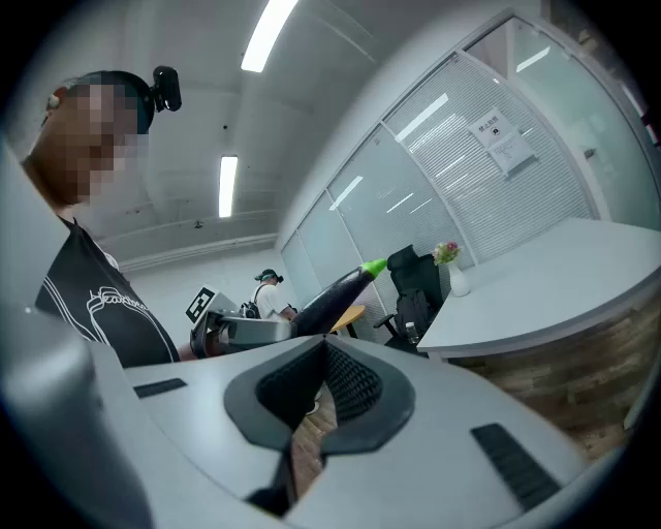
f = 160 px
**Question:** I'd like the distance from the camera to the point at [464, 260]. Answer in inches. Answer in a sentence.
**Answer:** From the viewpoint of this photo, the point at [464, 260] is 42.8 in away.

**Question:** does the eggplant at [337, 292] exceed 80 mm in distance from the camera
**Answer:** yes

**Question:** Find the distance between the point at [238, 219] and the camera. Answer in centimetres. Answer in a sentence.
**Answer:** From the viewpoint of this photo, the point at [238, 219] is 348.6 cm away.

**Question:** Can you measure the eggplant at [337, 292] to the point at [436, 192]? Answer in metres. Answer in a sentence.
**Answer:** The 3D distance between the eggplant at [337, 292] and the point at [436, 192] comes to 1.496 m.

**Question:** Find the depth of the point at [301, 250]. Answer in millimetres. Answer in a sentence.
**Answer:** From the lens, the point at [301, 250] is about 3080 mm away.

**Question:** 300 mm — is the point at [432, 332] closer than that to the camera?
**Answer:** no

